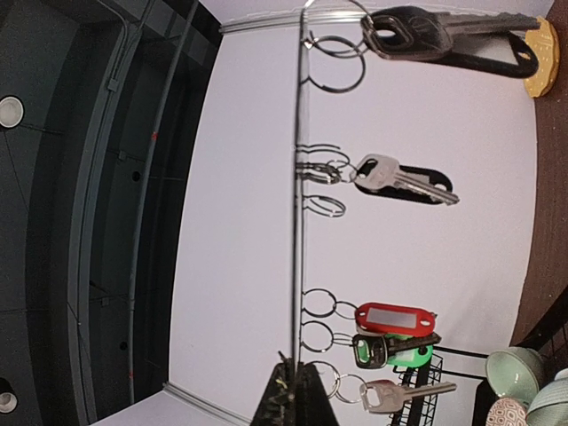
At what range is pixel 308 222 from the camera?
737 mm

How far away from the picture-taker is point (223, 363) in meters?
0.805

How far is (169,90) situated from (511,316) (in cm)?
319.6

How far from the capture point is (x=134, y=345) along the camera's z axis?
262.3 centimetres

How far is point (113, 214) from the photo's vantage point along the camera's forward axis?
2396 mm

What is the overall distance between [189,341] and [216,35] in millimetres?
3030

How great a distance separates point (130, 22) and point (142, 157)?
4.260 ft

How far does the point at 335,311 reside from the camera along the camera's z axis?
69.8cm

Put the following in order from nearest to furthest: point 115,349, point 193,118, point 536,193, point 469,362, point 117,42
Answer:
point 536,193 → point 469,362 → point 117,42 → point 115,349 → point 193,118

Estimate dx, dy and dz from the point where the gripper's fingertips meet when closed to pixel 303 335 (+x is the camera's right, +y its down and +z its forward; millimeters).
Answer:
(25, 237, 632)

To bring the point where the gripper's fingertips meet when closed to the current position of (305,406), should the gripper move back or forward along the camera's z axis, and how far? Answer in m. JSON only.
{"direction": "back", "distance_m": 0.027}

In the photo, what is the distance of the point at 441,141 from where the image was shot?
625 mm

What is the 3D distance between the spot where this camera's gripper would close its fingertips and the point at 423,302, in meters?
0.620

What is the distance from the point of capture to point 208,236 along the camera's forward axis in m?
0.842

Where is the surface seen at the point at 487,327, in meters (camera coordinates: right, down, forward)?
(0.447, 0.242, 0.557)

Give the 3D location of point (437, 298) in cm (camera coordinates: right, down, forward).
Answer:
(32.8, 17.5, 61.0)

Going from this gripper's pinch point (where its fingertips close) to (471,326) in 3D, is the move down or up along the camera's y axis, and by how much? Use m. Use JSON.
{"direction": "down", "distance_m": 0.187}

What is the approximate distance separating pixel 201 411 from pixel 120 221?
2223 millimetres

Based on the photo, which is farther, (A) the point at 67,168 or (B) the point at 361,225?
(A) the point at 67,168

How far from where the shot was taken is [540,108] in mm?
492

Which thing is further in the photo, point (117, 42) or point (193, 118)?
point (193, 118)

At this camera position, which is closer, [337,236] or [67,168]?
[337,236]

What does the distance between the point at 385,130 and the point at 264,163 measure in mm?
329

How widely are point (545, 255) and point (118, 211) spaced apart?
2916 mm

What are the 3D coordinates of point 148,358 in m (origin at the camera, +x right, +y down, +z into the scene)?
(-1.592, 1.518, 2.803)

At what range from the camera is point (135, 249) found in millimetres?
2456

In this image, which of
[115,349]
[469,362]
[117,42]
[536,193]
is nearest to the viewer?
[536,193]
